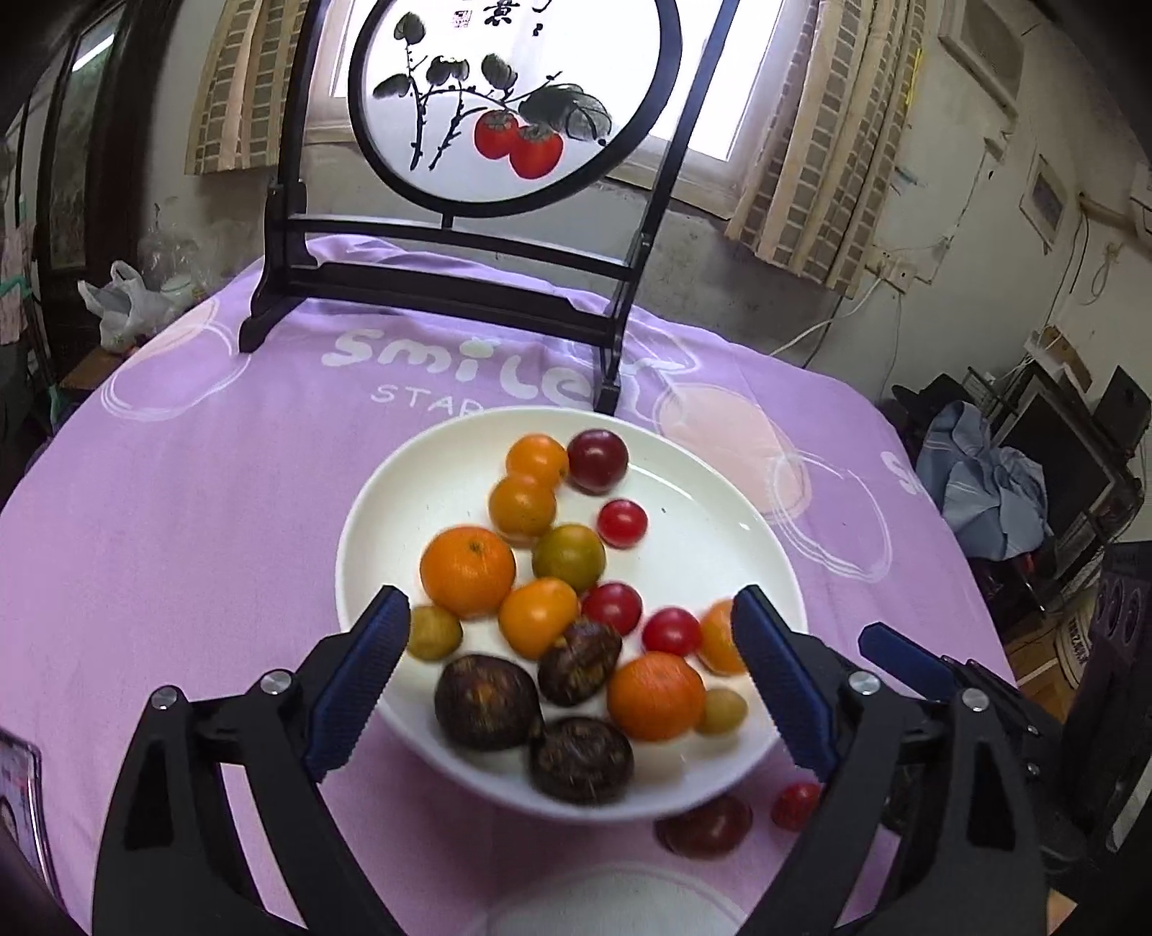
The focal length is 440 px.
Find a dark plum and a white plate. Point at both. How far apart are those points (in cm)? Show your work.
Dark plum: at (596, 461), depth ≈ 28.0 cm
White plate: at (692, 519), depth ≈ 30.0 cm
Difference across the image ≈ 7.9 cm
Depth difference = 30.0 - 28.0 = 2.0 cm
Distance = √(difference across the image² + depth difference²) = √(7.9² + 2.0²) = 8.1 cm
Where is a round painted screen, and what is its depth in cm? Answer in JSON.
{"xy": [505, 109], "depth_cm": 25.5}
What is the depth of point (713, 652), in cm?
20.8
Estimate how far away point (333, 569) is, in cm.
20.9
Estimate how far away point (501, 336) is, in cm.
41.9
